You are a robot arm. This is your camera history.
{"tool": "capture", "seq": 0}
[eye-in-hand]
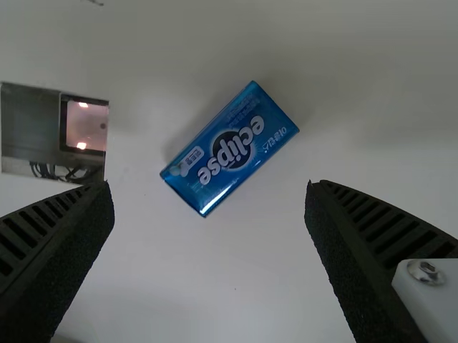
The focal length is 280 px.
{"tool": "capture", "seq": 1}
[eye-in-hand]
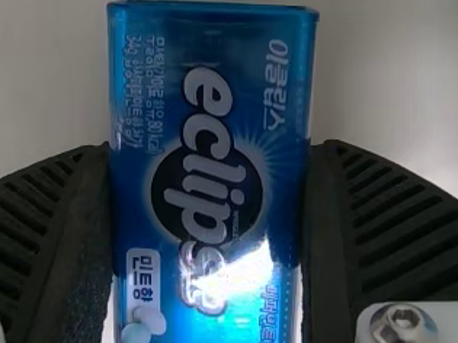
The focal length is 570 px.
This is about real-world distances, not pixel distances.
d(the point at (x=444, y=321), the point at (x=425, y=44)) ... 8.5 centimeters
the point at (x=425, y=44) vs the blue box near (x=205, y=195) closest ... the blue box near (x=205, y=195)
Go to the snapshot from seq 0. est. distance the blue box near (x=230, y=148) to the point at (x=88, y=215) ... 8.5 centimeters
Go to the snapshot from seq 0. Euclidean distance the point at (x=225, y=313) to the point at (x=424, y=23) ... 22.9 centimeters
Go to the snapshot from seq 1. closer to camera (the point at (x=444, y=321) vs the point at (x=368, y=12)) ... the point at (x=444, y=321)
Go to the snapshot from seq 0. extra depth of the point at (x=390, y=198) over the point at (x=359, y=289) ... 11.5 centimeters
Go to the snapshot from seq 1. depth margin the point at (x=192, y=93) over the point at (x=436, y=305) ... 3.5 centimeters
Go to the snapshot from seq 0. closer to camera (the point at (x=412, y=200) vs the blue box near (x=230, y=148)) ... the blue box near (x=230, y=148)
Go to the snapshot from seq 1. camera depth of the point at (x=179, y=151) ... 10.4 centimeters
